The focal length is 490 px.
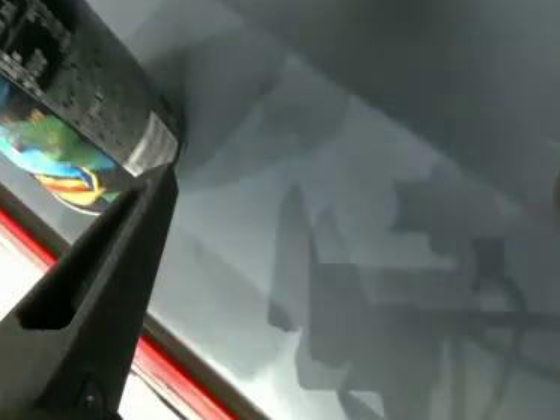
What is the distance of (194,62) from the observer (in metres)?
0.273

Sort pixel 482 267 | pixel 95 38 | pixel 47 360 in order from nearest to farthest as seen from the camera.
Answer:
pixel 47 360 < pixel 95 38 < pixel 482 267

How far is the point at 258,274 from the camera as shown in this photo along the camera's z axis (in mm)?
238

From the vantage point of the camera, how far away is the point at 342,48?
0.873 feet

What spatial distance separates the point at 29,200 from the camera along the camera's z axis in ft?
0.852

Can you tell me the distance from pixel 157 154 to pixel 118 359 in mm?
151

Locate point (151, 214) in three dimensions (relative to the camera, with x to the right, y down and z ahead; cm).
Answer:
(-2.7, 0.1, 11.0)

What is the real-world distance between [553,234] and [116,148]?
201 mm

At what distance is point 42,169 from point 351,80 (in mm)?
153

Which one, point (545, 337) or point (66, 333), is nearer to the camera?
point (66, 333)

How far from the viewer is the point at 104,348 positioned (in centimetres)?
8.7

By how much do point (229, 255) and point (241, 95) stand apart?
0.086 metres

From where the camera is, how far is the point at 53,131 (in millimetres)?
177

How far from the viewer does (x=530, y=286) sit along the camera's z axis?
0.723ft

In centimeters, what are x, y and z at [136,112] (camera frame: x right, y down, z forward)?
(-5.8, -4.0, 20.7)

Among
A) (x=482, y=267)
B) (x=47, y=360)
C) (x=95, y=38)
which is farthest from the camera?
(x=482, y=267)

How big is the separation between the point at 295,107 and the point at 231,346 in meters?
0.124

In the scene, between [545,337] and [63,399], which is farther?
[545,337]

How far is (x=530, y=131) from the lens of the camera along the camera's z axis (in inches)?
9.47

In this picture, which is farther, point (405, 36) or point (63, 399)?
point (405, 36)

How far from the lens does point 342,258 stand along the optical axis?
0.235m

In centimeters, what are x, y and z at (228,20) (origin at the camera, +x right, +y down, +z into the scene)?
(-2.8, -10.7, 27.8)

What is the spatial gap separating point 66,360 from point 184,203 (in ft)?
0.593
